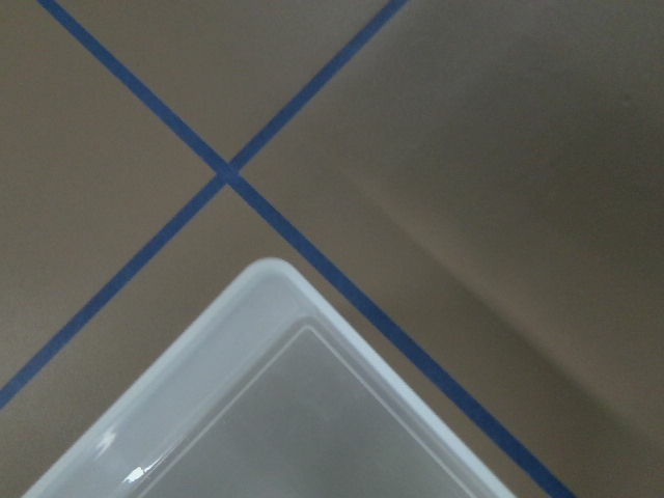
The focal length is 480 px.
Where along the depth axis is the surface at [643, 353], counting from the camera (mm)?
The surface at [643, 353] is at a depth of 271 mm.

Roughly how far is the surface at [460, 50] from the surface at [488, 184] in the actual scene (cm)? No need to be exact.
The surface at [460, 50] and the surface at [488, 184] sit about 10 cm from each other.

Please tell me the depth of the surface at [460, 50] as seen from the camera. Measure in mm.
The surface at [460, 50] has a depth from the camera of 326 mm.

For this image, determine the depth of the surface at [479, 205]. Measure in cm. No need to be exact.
The range from the camera to the surface at [479, 205] is 30 cm.

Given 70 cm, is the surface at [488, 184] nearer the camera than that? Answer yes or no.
Yes.

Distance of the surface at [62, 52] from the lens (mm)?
The depth of the surface at [62, 52] is 358 mm.

